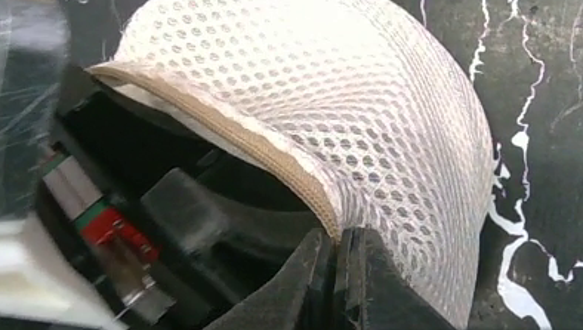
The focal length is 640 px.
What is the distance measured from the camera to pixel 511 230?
0.881 feet

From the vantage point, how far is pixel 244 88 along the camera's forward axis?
0.197 metres

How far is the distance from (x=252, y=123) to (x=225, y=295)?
5.1cm

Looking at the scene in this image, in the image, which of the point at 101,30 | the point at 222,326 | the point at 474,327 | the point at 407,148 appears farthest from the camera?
the point at 101,30

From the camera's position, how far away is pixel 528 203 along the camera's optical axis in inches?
10.42

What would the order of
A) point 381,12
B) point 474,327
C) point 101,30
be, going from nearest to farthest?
point 381,12 < point 474,327 < point 101,30

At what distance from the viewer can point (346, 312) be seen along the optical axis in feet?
0.320

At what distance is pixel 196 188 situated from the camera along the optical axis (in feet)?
0.454

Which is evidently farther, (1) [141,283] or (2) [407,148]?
(2) [407,148]

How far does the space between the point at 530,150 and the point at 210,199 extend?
0.173 m

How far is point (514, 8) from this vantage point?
26.2 cm

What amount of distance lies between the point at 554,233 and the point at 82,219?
0.197 meters

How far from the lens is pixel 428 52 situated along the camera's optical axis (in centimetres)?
24.9

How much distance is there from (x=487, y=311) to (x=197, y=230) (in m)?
0.185

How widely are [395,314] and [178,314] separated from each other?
0.059m

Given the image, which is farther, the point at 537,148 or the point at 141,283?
the point at 537,148

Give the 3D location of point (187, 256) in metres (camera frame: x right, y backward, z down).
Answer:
(-0.020, -0.131, 0.018)

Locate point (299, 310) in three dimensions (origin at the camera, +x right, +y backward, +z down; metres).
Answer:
(0.001, -0.093, 0.021)

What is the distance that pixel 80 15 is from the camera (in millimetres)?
345

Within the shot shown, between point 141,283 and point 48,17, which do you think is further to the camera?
point 141,283

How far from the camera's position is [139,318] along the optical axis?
0.131 meters

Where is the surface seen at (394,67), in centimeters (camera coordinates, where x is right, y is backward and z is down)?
(3.5, -21.5, -3.3)

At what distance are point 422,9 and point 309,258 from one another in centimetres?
18.7
